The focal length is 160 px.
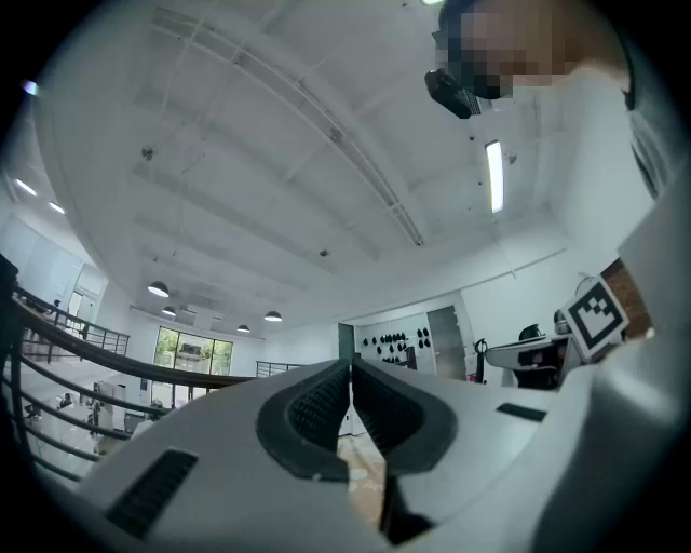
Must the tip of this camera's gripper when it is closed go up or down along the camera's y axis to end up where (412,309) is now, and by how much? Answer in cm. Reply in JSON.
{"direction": "down", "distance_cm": 98.3}

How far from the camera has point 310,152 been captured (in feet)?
6.366

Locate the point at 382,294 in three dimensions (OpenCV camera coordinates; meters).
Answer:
(0.813, 0.447, 3.817)

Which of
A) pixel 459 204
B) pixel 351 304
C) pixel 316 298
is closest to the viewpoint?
pixel 459 204

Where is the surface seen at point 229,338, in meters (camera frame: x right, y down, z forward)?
(-4.943, 2.615, 5.602)

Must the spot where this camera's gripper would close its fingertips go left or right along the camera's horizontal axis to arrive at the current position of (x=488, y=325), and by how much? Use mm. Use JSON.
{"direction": "right", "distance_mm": 2440}

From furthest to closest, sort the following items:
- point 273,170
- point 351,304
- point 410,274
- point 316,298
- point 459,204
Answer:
point 316,298, point 351,304, point 410,274, point 459,204, point 273,170

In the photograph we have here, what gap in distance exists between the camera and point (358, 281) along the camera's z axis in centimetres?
438.8

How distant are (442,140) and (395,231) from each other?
6.562 ft

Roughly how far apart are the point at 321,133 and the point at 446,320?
201.83 inches

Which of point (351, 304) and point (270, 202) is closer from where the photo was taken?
point (270, 202)

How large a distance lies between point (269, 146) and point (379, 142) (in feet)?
4.971

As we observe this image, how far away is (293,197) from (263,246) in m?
1.769

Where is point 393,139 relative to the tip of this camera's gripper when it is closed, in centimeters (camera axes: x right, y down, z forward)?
(57.6, -183.1, 160.8)

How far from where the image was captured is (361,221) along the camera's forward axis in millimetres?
3181

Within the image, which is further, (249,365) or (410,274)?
(249,365)

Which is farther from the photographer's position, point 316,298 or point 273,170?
point 316,298

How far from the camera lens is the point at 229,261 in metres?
3.790

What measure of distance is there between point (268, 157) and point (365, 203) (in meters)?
1.768

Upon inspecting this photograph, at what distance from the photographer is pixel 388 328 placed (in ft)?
17.775

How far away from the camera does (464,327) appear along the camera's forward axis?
12.128 feet

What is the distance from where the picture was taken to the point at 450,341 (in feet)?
13.040

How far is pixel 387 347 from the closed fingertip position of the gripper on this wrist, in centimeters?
580.5

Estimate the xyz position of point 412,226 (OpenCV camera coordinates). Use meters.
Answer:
(1.237, -0.954, 2.939)

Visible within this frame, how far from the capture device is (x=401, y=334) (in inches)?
199.11

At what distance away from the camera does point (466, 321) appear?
3.708 m

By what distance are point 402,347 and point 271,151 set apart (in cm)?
584.8
